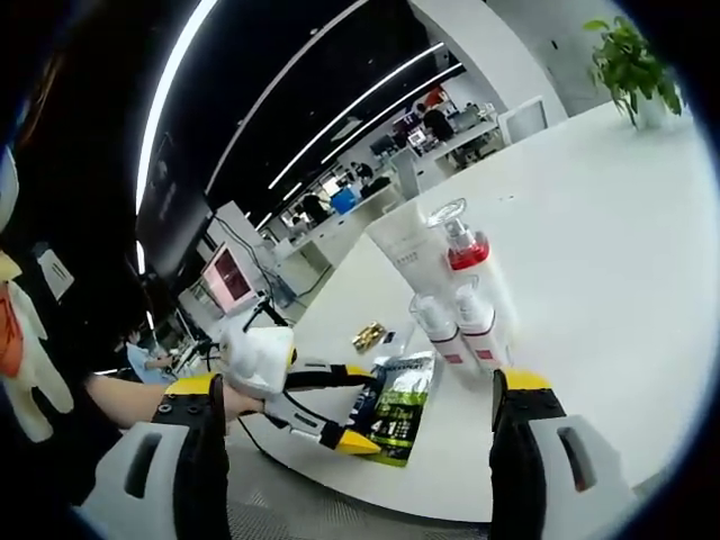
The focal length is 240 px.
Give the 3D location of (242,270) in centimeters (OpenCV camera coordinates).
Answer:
(-39.0, -0.1, 74.6)

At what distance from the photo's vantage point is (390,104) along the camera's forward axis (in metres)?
4.471

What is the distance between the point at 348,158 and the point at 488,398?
575.4 cm

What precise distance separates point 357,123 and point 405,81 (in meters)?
1.566

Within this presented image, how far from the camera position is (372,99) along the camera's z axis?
424.6cm

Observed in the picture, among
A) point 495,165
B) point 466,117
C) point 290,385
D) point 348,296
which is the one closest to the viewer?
point 290,385

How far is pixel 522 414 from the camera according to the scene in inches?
2.37

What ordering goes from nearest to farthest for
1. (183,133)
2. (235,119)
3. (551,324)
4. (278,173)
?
(551,324), (183,133), (235,119), (278,173)

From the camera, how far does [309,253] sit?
3975 mm

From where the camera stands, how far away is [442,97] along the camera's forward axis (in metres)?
4.114

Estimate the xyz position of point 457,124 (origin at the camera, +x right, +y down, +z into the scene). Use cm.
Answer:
(160.8, -235.4, 304.9)

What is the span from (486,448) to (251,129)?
4094 millimetres

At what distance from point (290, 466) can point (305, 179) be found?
221.88 inches

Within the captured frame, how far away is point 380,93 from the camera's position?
4.166m

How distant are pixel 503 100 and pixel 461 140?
2.407 ft

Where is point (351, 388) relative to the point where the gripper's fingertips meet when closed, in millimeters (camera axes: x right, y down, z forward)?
(-20, 130, 216)

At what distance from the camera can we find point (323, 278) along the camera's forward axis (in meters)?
4.029

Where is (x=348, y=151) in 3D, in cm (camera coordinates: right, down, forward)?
(-20.8, -282.6, 512.8)

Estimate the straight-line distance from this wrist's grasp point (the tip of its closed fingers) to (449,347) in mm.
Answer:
100

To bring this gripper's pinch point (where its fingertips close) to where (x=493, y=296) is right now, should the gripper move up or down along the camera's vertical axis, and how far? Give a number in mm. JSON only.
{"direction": "up", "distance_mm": 32}

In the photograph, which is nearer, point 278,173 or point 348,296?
point 348,296

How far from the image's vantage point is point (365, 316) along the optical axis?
0.511 metres

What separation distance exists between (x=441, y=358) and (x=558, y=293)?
0.175 m

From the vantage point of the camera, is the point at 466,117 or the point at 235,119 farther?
the point at 466,117

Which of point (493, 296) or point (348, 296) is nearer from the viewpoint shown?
point (493, 296)

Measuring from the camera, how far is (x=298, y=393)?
41.9cm

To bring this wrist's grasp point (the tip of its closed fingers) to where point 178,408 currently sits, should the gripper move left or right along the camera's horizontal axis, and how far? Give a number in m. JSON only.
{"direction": "left", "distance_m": 0.079}
